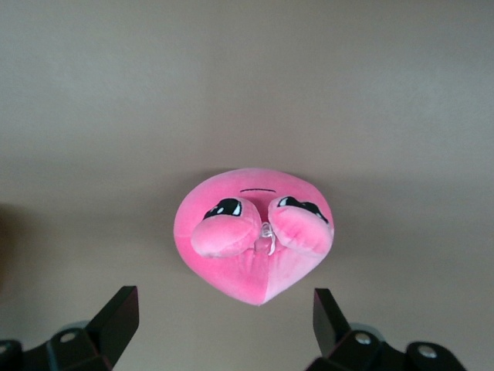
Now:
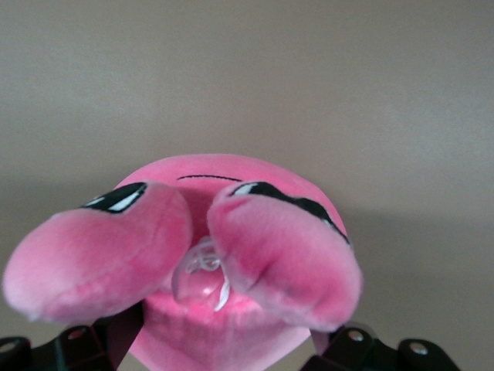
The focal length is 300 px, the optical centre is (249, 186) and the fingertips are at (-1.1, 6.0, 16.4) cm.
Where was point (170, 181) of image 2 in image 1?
[237, 193]
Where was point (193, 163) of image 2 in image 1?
[245, 180]
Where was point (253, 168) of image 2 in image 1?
[278, 181]
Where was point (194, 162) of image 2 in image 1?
[246, 180]
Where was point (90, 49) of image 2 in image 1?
[156, 95]
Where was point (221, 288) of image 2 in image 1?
[271, 245]
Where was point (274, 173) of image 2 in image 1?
[289, 182]
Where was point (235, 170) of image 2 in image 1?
[269, 184]
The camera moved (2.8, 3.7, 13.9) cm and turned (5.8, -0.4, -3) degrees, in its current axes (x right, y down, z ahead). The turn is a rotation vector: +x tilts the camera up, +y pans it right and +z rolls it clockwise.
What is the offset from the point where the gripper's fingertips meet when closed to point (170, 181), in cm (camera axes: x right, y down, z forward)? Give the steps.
Same point in image 1: (237, 193)
Lens distortion: small
Corrected for the turn = (237, 193) rotated by (-5.8, 0.4, 3) degrees = (238, 223)
Disparity in x = 238 - 170 = 68 px
Pixels from centre = 238 - 249 = -11 px
Depth = (focal length × move right - pixels from centre × move ahead) / disparity = (300 × 2.8 - (-11) × 13.9) / 68 = (840 - (-152.9)) / 68 = 992.9 / 68 = 14.6 cm
Right of the camera = (x - centre x) × depth / focal length = (170 - 249) × 14.6 / 300 = -3.8 cm
Down from the camera = (y - centre y) × depth / focal length = (181 - 186) × 14.6 / 300 = -0.2 cm
Offset = (right, down, depth) - fingertips = (-3.8, -0.2, 14.6) - (-1.1, 6.0, 16.4) = (-2.7, -6.2, -1.8) cm
Between the fingers? no
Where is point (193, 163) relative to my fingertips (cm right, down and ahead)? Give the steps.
Same point in image 1: (245, 180)
Lens distortion: small
Corrected for the turn = (245, 180) rotated by (-5.8, 0.4, 3) degrees = (247, 210)
Disparity in x = 247 - 193 = 54 px
Pixels from centre = 247 - 249 = -2 px
Depth = (focal length × move right - pixels from centre × move ahead) / disparity = (300 × 2.8 - (-2) × 13.9) / 54 = (840 - (-27.8)) / 54 = 867.8 / 54 = 16.1 cm
Right of the camera = (x - centre x) × depth / focal length = (193 - 249) × 16.1 / 300 = -3.0 cm
Down from the camera = (y - centre y) × depth / focal length = (163 - 186) × 16.1 / 300 = -1.2 cm
Offset = (right, down, depth) - fingertips = (-3.0, -1.2, 16.1) - (-1.1, 6.0, 16.4) = (-1.9, -7.2, -0.3) cm
Between the fingers? no
